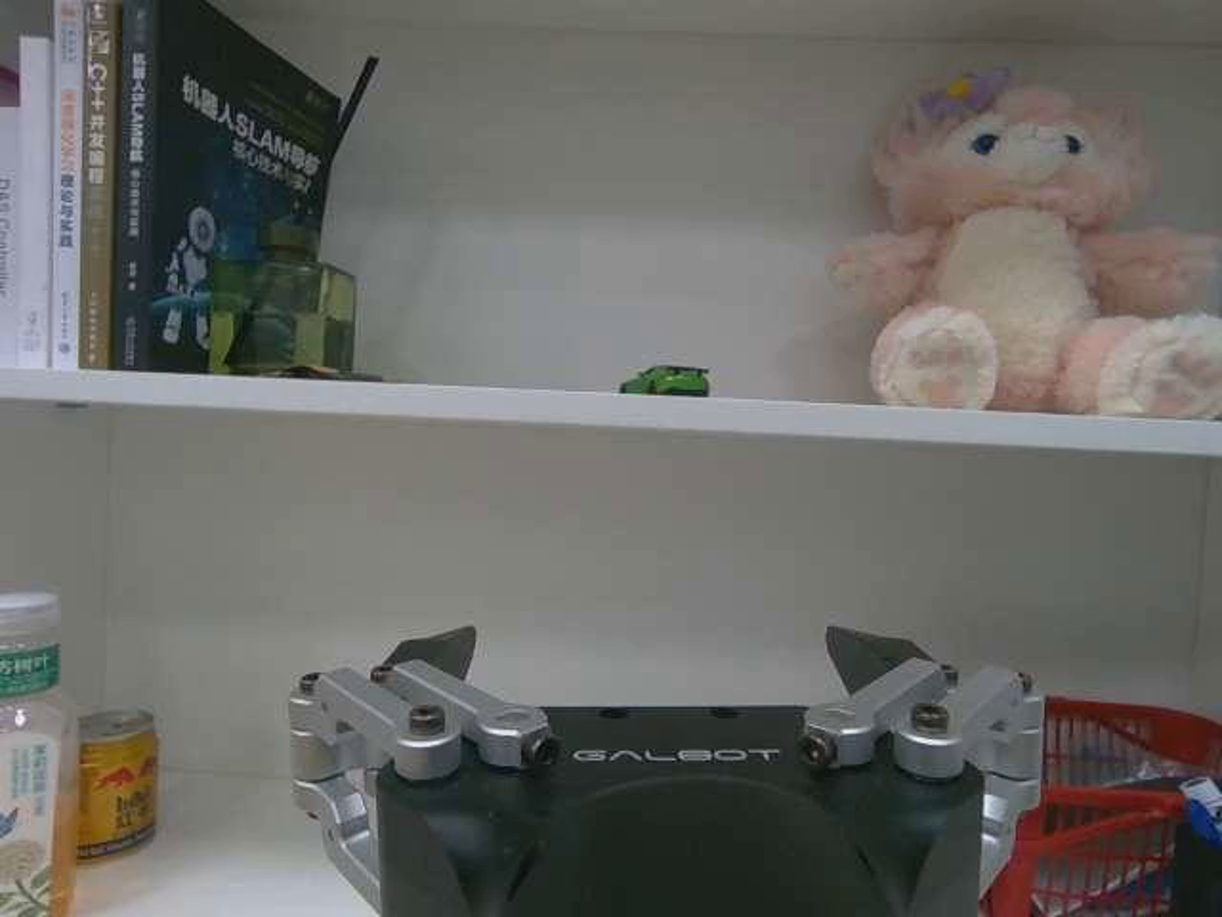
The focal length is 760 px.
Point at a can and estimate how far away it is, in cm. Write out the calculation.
Location: (121, 768)
Endpoints: (118, 711), (118, 853)
Span in pixels = 853 - 711 = 142 px
True span ~ 9.8 cm
Distance from the camera = focal length * true span / span in pixels = 760 * 9.8 / 142 = 52.5 cm
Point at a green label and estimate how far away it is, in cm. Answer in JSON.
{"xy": [31, 669], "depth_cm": 46.1}
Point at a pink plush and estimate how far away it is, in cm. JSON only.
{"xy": [1020, 306], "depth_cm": 49.0}
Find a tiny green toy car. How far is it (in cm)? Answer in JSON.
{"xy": [684, 383], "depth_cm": 46.5}
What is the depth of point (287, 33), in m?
0.642
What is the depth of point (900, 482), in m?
0.640
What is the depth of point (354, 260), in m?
0.651
